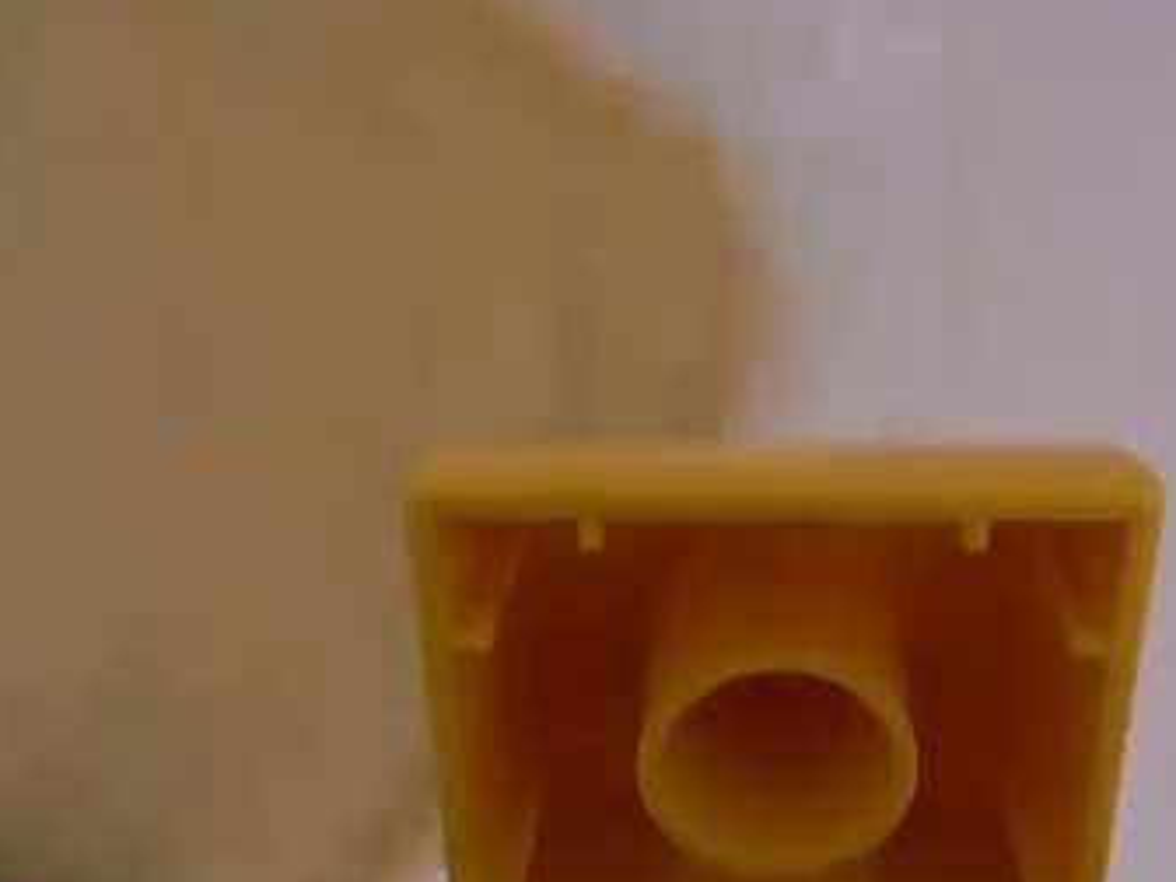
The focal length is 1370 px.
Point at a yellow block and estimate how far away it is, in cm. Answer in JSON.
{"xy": [778, 873], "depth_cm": 6.4}
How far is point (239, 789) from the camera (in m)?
0.163
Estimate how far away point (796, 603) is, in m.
0.062
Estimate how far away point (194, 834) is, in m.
0.163
